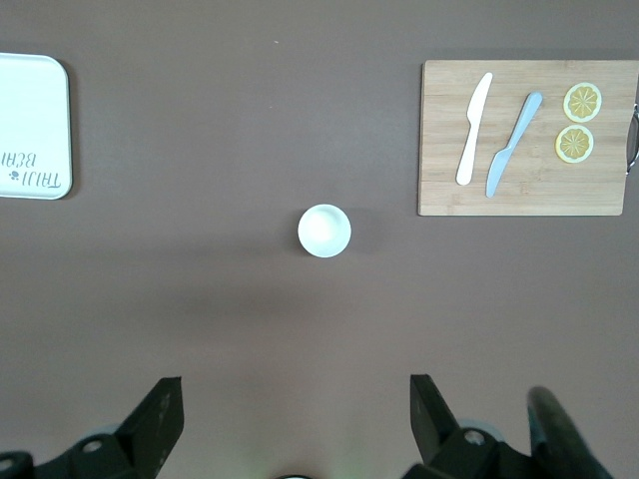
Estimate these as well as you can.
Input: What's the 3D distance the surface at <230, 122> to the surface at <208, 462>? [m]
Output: ~0.599 m
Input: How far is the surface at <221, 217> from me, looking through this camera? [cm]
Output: ~63.1 cm
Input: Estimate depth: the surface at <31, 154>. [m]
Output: ~0.610 m
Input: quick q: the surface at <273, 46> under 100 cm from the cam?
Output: yep
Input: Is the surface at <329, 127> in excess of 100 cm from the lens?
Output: nope
